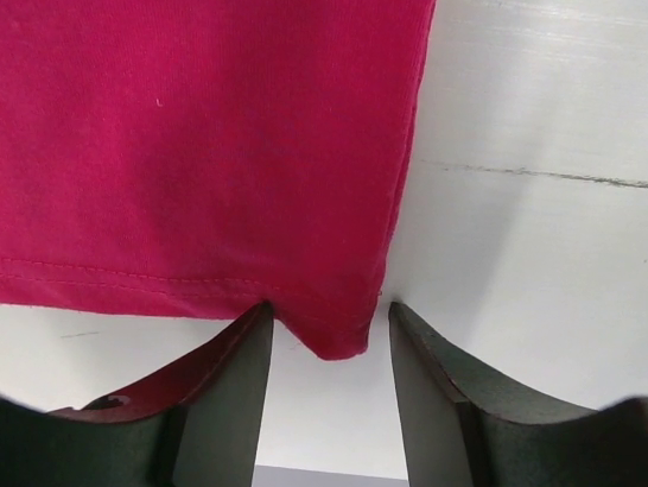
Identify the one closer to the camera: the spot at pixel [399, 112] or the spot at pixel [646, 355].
the spot at pixel [399, 112]

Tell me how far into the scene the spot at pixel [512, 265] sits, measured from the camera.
That's 13.4 centimeters.

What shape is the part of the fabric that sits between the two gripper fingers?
A blunt, pointed corner

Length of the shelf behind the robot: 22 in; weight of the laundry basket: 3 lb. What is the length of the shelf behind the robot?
22 in

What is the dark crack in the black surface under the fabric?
The surface is white, not black.

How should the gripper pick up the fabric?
Pinch it gently but firmly at the corner and lift slowly so it doesn't slip out.

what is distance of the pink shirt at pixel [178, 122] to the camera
Around 10.5 centimeters.

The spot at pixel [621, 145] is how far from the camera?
10.5 centimeters from the camera.

